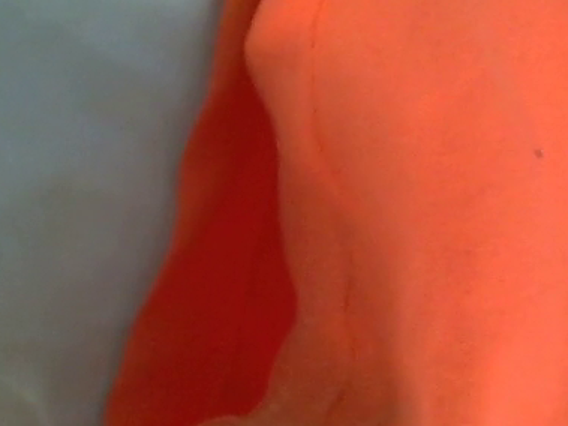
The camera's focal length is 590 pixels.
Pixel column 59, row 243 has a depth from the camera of 9cm.
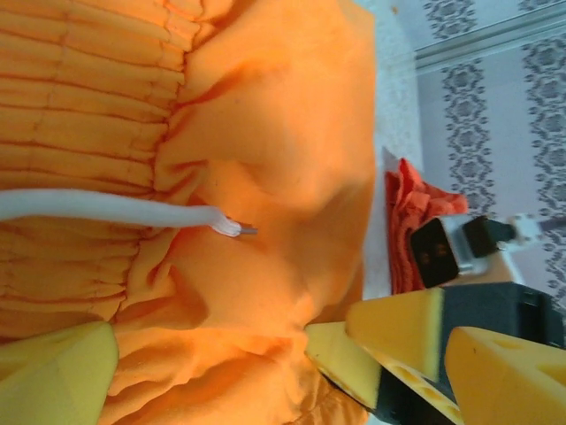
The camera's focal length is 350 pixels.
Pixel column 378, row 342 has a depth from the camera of 14cm.
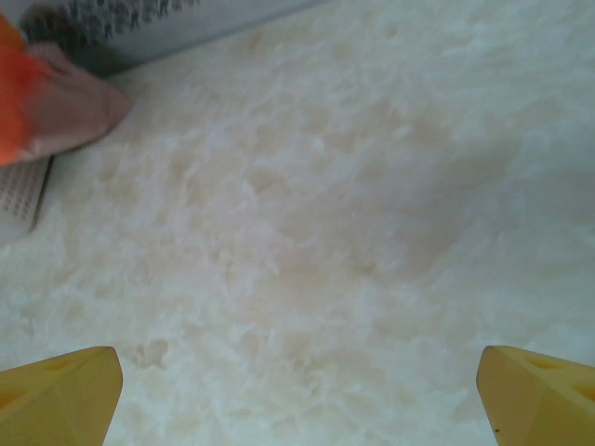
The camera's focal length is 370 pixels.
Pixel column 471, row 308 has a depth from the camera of 25cm.
